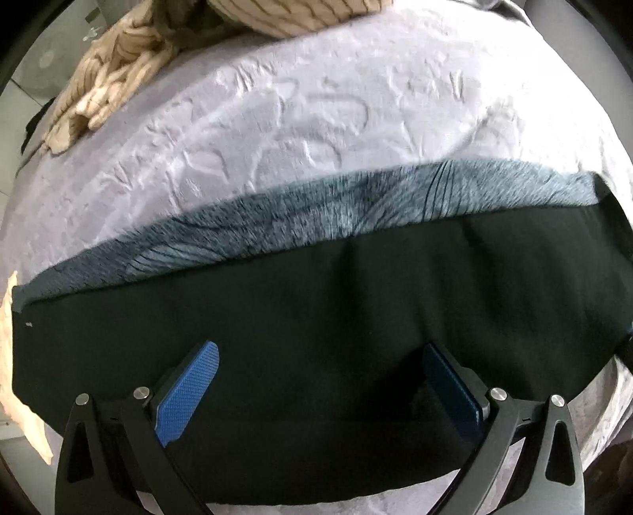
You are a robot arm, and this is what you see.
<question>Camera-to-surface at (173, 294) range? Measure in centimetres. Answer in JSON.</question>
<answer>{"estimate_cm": 13.1}</answer>
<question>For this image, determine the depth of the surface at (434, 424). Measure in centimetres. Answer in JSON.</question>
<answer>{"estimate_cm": 9.1}</answer>
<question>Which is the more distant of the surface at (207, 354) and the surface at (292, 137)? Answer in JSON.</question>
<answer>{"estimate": "surface at (292, 137)"}</answer>
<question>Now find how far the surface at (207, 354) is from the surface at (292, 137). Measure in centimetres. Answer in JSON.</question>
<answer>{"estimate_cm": 12.9}</answer>
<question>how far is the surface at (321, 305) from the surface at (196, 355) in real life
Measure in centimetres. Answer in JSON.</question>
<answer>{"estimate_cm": 6.5}</answer>
